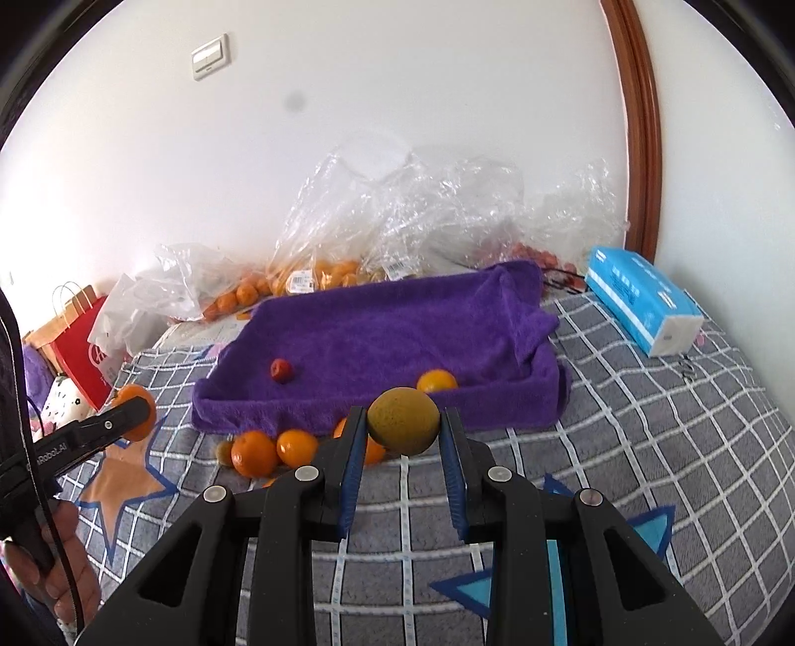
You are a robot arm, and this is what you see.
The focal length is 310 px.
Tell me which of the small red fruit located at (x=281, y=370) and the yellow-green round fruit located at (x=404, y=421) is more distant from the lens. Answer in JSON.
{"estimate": "small red fruit"}

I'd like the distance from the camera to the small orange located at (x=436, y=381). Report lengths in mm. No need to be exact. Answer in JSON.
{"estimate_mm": 239}

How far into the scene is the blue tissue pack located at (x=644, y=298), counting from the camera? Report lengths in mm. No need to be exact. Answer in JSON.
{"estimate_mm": 245}

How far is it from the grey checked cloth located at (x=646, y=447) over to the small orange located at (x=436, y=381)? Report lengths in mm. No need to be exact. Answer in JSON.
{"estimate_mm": 185}

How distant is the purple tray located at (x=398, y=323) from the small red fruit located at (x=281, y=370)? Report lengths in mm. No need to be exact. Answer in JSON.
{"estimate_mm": 145}

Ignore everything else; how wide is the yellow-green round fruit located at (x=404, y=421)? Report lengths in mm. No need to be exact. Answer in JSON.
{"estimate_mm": 27}

